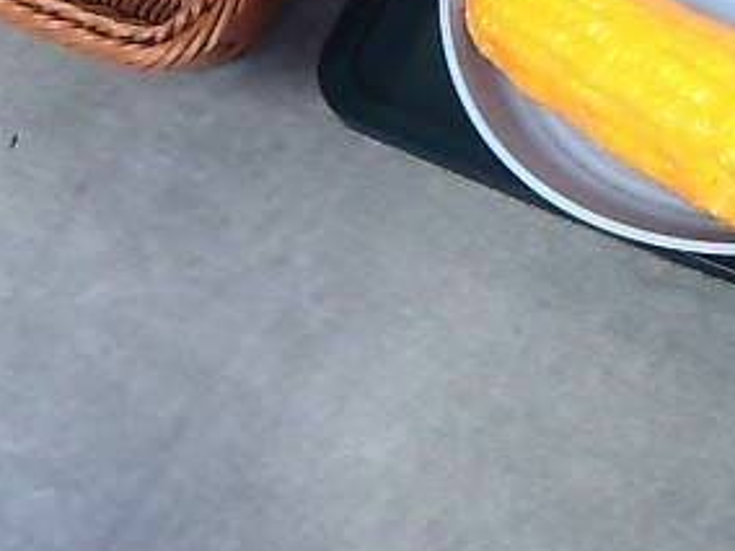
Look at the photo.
Looking at this photo, what's the depth of the spot at (x=417, y=272), in centimetres? Answer: The depth of the spot at (x=417, y=272) is 37.8 cm.
Estimate the camera's range to the spot at (x=130, y=16). In centimetres, please. Answer: In this image, the depth of the spot at (x=130, y=16) is roughly 44.3 cm.
The spot at (x=174, y=47) is how far from the spot at (x=130, y=16), in centimetres? Answer: The vector from the spot at (x=130, y=16) to the spot at (x=174, y=47) has a length of 8.3 cm.
Let me know whether the spot at (x=337, y=285) is farther from the camera than 86 cm. Answer: no
